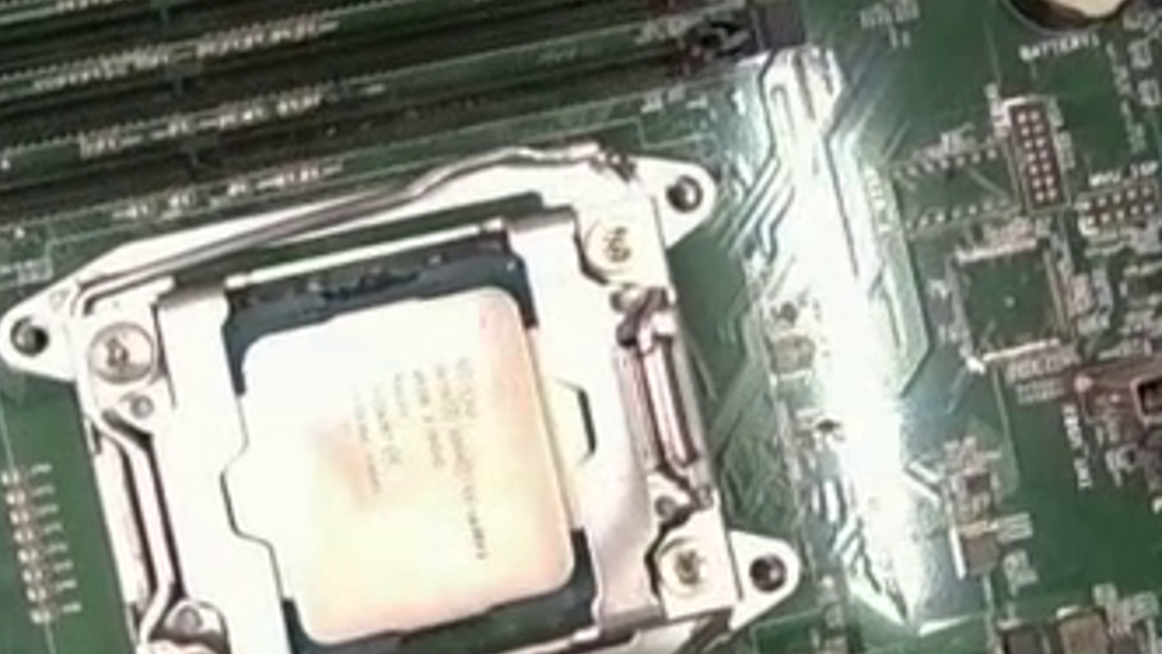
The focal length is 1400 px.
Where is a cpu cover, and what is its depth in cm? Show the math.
Position in the image: (628, 421)
Edges: (110, 530), (693, 397)
Size in the image = √((693 - 110)² + (530 - 397)²) = 598 px
Actual size ≈ 8.2 cm
Depth = focal length × actual size / size in the image = 1400 × 8.2 / 598 = 19.2 cm
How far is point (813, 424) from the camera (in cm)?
20.3
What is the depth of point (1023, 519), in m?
0.21
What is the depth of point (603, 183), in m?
0.20
